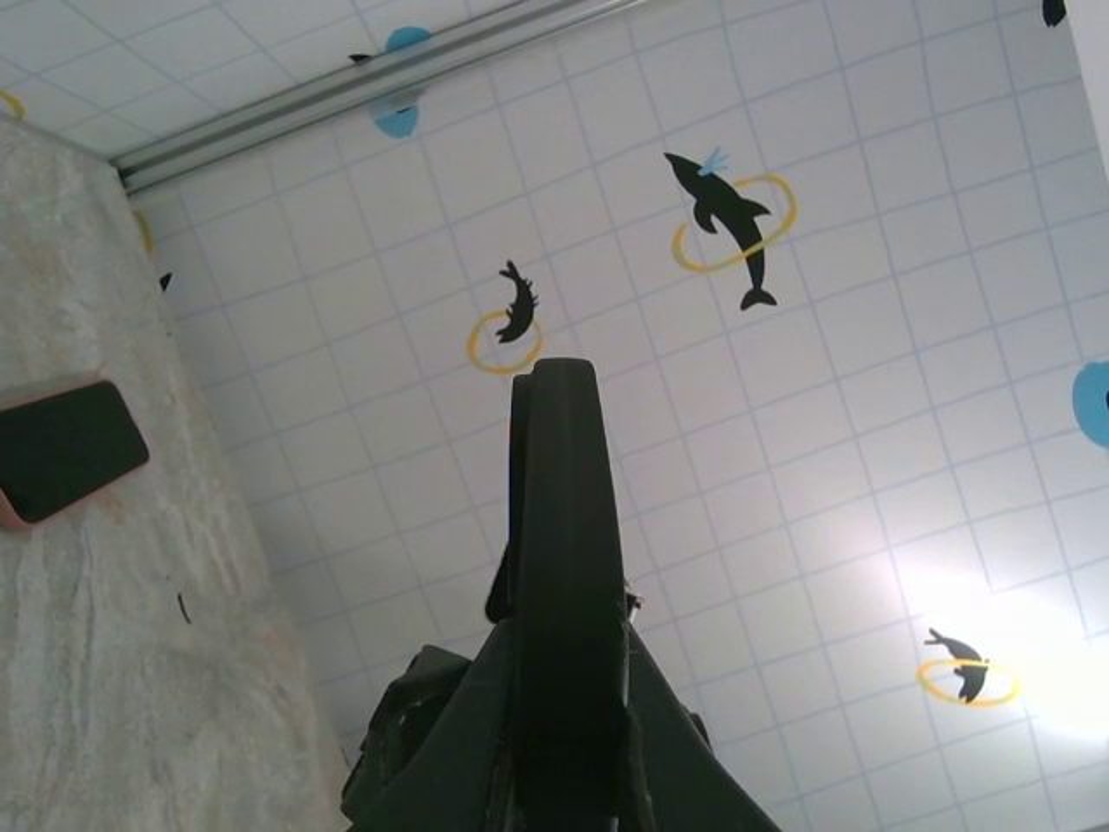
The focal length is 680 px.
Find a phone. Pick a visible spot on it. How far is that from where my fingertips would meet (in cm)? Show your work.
Where the fingertips would meet: at (562, 653), depth ≈ 9.6 cm
Phone: at (71, 442), depth ≈ 45.6 cm
Ahead = object depth - fingertip depth = 45.6 - 9.6 = 36.0 cm
Right of the fingertips ≈ -32.8 cm
Down from the fingertips ≈ -1.7 cm
Straight-line distance = sqrt(ahead^2 + right^2 + down^2) = sqrt(36.0^2 + (-32.8)^2 + (-1.7)^2) = 48.7 cm
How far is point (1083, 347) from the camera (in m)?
0.716
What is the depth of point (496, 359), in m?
0.725
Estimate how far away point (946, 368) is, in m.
0.721
